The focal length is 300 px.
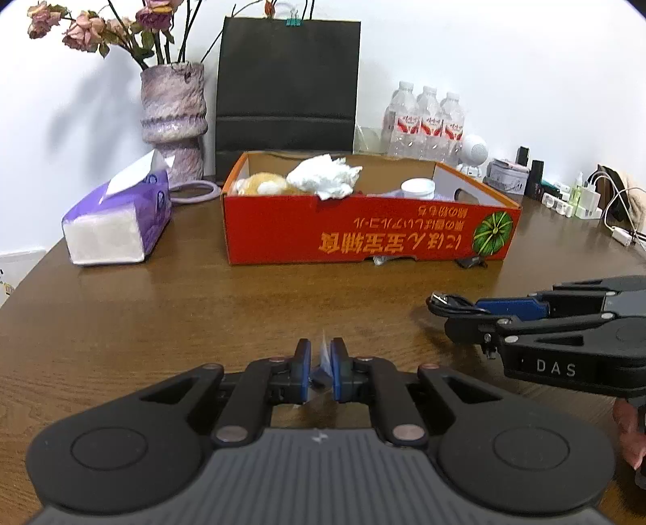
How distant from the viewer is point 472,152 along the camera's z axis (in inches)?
24.19

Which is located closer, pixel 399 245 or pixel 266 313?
pixel 266 313

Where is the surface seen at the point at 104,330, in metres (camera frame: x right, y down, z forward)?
(-0.170, 0.046, 0.189)

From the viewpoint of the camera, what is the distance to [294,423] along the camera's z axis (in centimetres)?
14.7

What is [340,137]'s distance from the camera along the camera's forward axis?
20.08 inches

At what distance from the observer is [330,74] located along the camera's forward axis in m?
0.449

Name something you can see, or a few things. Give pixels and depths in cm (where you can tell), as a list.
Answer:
- black paper bag (287, 93): 45.8 cm
- red cardboard box (283, 230): 26.3 cm
- crumpled white tissue (325, 176): 25.2 cm
- purple tissue pack (117, 218): 24.2 cm
- vase (174, 117): 42.5 cm
- cable (446, 302)

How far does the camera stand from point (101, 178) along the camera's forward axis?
546 millimetres

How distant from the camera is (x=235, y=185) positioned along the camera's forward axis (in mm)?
295

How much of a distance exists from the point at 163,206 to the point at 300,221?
186mm

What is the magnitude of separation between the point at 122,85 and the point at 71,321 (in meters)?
0.562

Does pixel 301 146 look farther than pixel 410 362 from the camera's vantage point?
Yes

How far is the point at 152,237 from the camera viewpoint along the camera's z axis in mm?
291

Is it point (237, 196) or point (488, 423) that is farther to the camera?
point (237, 196)

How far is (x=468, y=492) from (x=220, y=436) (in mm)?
52

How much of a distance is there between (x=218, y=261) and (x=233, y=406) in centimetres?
23.5

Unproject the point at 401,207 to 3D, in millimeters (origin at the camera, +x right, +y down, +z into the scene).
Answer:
(73, -59, 266)

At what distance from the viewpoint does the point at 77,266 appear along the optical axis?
26.1 cm
